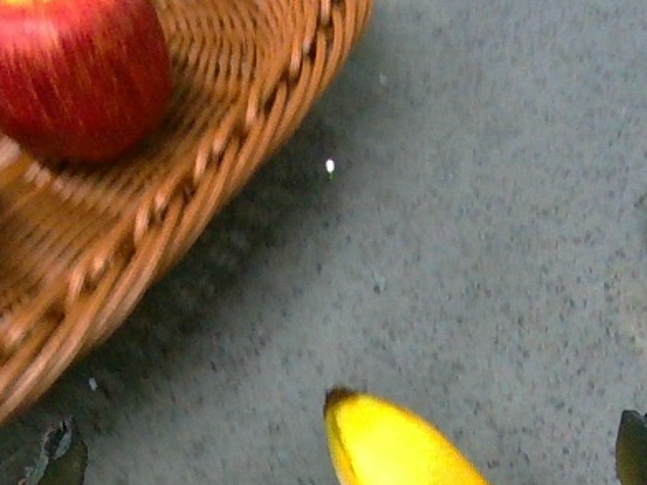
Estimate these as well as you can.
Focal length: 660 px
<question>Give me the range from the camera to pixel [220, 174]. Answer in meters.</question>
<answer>Approx. 0.170 meters.</answer>
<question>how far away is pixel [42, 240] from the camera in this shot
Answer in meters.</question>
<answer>Approx. 0.220 meters.</answer>
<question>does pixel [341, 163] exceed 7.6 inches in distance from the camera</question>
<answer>Yes.</answer>
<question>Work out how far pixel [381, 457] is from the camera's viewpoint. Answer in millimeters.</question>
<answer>Approx. 170 millimeters.</answer>
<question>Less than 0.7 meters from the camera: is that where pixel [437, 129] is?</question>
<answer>Yes.</answer>
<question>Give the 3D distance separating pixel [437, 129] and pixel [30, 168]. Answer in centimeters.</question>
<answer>Approx. 16.3 centimeters.</answer>
